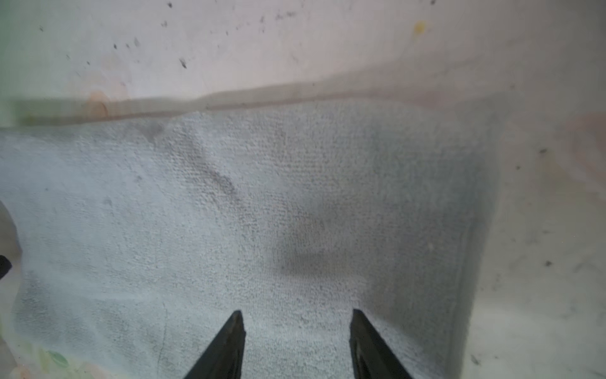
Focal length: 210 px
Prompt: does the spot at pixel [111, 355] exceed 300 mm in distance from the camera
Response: No.

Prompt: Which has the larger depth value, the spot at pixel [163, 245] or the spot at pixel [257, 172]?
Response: The spot at pixel [163, 245].

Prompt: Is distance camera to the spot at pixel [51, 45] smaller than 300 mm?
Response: Yes.

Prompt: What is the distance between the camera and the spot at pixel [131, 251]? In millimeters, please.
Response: 141 mm.

